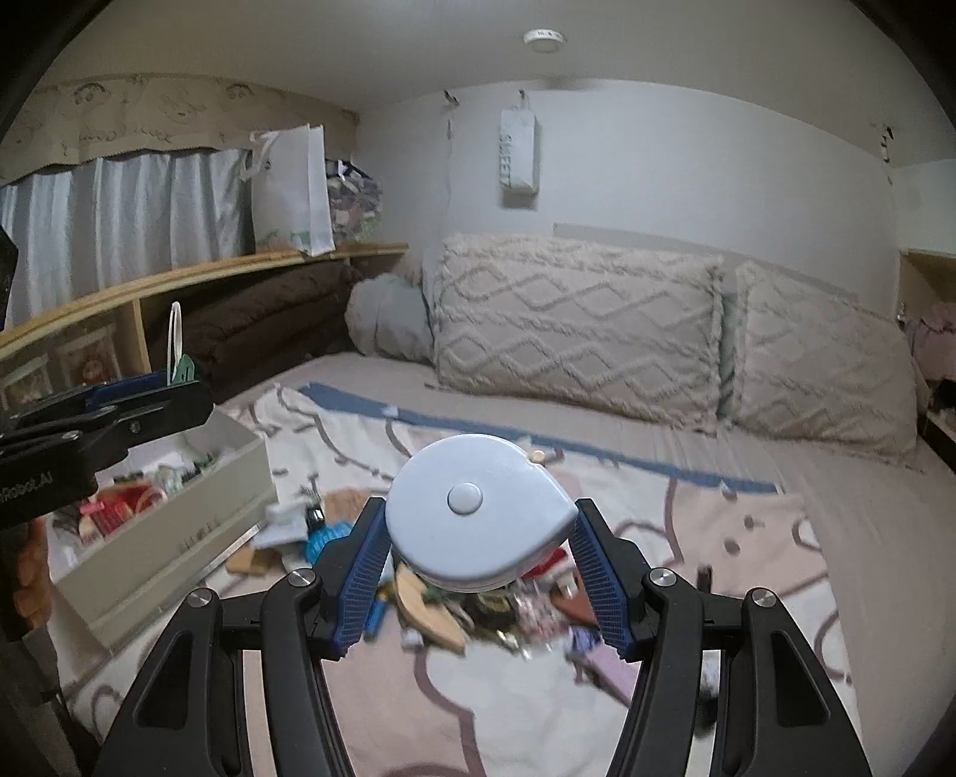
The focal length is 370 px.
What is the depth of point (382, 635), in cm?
27.8
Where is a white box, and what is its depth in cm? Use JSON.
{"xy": [197, 514], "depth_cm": 28.2}
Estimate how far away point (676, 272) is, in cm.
67.2
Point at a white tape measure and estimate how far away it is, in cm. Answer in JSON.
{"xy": [475, 511], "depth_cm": 10.3}
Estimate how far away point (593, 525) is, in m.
0.09
